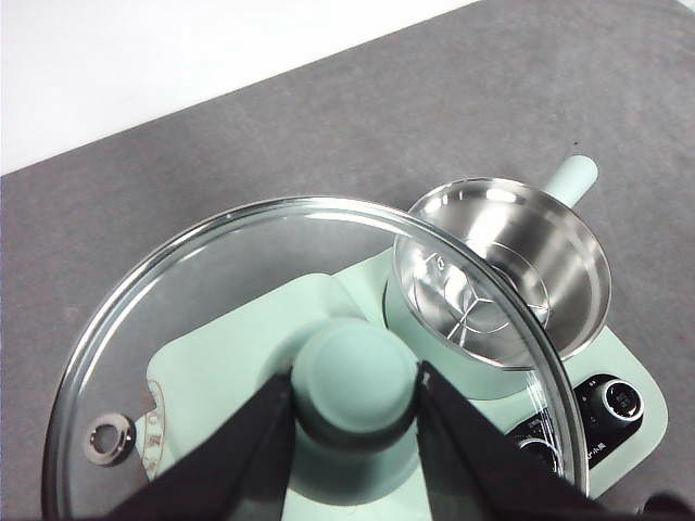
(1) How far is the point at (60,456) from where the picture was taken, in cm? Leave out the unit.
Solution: 13.4
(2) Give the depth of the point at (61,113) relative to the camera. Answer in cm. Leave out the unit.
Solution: 52.6
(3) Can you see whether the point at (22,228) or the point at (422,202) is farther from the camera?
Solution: point at (22,228)
